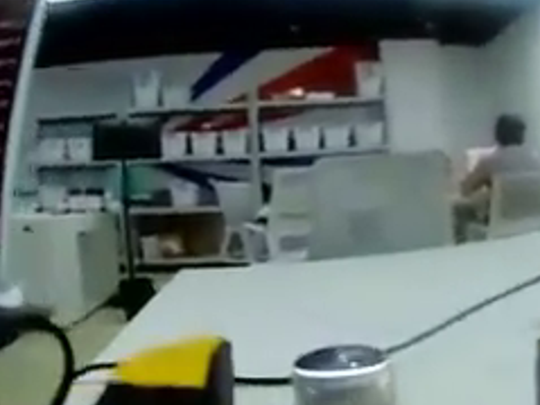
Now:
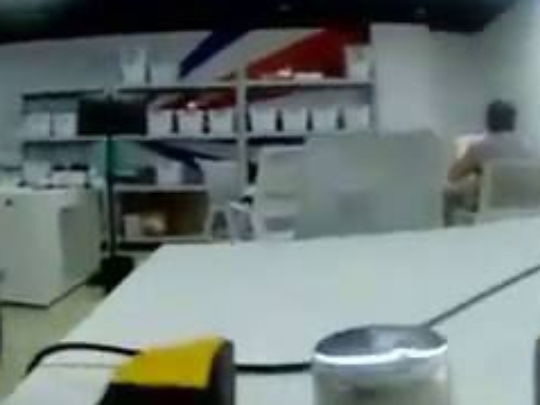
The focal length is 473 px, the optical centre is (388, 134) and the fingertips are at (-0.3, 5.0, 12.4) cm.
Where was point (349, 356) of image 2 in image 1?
[321, 370]
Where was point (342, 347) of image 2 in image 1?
[318, 363]
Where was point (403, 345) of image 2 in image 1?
[359, 362]
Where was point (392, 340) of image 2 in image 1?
[350, 358]
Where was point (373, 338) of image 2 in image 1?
[338, 356]
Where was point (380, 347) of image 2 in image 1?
[343, 364]
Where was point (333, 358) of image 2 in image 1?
[308, 372]
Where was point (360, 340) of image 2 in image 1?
[330, 358]
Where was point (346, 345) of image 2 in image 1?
[322, 361]
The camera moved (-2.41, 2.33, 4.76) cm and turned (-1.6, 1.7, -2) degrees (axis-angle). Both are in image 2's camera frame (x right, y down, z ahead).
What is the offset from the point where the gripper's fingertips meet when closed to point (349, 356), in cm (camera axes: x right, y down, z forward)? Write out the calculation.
Same point in image 1: (321, 370)
Lens distortion: too large to triangulate
Depth: about 13.1 cm
Right of the camera: about -1.2 cm
Down from the camera: about 6.7 cm
Offset = (right, down, depth) - fingertips = (-1.2, 6.7, 13.1) - (-0.3, 5.0, 12.4) = (-0.9, 1.7, 0.7) cm
Between the fingers? maybe
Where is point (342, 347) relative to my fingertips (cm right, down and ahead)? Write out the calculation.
Same point in image 1: (318, 363)
Lens distortion: too large to triangulate
Depth: about 13.7 cm
Right of the camera: about -1.5 cm
Down from the camera: about 6.7 cm
Offset = (right, down, depth) - fingertips = (-1.5, 6.7, 13.7) - (-0.3, 5.0, 12.4) = (-1.2, 1.7, 1.3) cm
Between the fingers? maybe
